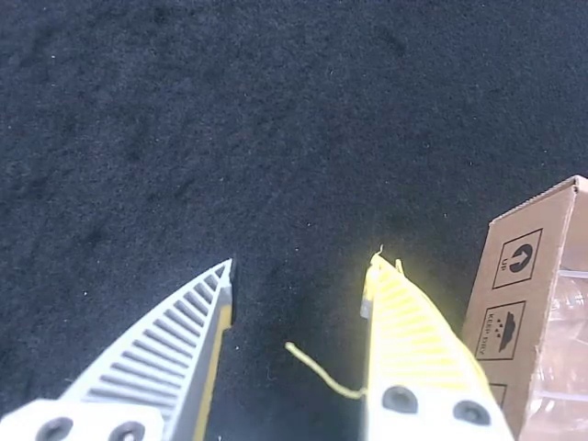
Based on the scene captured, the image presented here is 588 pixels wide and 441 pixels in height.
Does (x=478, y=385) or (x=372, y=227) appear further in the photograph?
(x=372, y=227)

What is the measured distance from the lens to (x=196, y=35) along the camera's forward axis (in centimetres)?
20.7

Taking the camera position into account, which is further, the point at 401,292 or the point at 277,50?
the point at 277,50

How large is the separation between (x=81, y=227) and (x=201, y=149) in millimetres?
59

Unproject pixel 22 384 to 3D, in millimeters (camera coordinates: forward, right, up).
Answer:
(146, -91, -60)

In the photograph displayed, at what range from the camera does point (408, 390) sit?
0.078 m

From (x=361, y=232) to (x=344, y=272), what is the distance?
0.065 feet

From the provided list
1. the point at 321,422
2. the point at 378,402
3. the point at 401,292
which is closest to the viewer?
the point at 378,402

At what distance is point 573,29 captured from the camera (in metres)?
0.255

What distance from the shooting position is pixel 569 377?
0.174 meters

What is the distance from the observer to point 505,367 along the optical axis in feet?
0.455

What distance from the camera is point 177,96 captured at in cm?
19.4

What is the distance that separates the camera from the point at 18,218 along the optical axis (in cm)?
16.5

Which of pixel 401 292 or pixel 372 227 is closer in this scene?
pixel 401 292

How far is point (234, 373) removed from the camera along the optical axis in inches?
6.25

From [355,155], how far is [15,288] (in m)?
0.151

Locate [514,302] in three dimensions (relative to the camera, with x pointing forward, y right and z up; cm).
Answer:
(15.0, 8.3, -3.2)

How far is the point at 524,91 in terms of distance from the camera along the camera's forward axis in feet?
0.751

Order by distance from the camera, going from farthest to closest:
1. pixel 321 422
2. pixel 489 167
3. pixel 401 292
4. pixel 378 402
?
pixel 489 167 → pixel 321 422 → pixel 401 292 → pixel 378 402

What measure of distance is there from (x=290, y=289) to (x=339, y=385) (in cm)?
4.1

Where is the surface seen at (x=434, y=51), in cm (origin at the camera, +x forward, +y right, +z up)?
(22.7, 8.2, 8.8)

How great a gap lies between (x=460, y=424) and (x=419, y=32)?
214 mm

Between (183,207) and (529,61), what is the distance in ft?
0.688
